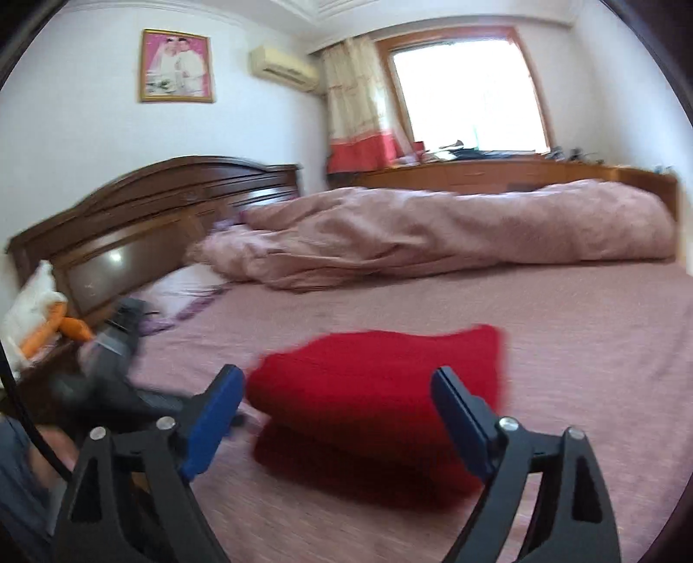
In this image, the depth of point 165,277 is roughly 0.92 metres.
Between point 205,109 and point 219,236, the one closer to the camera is point 219,236.
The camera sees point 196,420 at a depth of 0.07 metres.
